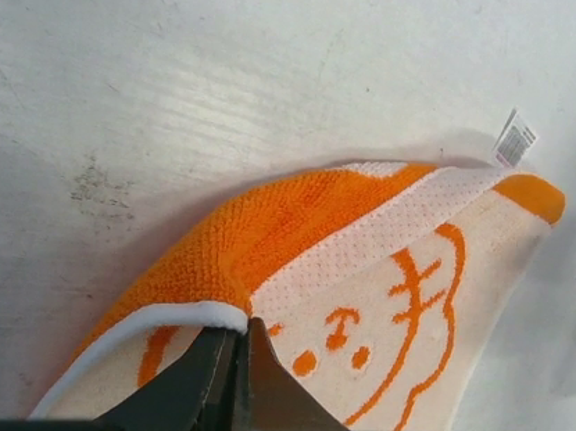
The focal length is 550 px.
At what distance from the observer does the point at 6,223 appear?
0.392 ft

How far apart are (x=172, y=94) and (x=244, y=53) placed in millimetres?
24

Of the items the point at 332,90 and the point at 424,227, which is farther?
the point at 424,227

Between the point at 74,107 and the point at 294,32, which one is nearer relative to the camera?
the point at 74,107

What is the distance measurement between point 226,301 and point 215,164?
0.04 m

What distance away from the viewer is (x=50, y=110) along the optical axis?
0.392 feet

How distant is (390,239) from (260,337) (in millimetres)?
88

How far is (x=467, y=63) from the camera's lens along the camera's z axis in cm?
21.4

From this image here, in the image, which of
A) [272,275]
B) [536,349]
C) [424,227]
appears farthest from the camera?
[536,349]

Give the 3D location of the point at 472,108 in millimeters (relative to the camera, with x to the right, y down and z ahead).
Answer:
(73, -42, 225)

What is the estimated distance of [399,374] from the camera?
248mm

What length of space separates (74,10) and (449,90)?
141 mm

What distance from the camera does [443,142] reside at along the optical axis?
219 millimetres

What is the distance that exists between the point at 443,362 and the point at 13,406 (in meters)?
0.21

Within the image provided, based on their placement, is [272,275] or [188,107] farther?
[272,275]

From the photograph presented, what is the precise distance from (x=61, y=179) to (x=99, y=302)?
35 millimetres

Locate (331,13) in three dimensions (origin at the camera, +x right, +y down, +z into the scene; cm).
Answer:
(1.2, -5.8, 16.4)

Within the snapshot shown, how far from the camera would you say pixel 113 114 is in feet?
0.42

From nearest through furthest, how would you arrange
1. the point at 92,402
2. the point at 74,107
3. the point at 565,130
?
the point at 74,107
the point at 92,402
the point at 565,130

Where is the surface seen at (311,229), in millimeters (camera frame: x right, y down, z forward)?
(7, 5, 175)

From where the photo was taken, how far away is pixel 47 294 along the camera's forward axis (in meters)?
0.13

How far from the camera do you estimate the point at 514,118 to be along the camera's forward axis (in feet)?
0.81

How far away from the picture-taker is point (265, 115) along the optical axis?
159mm
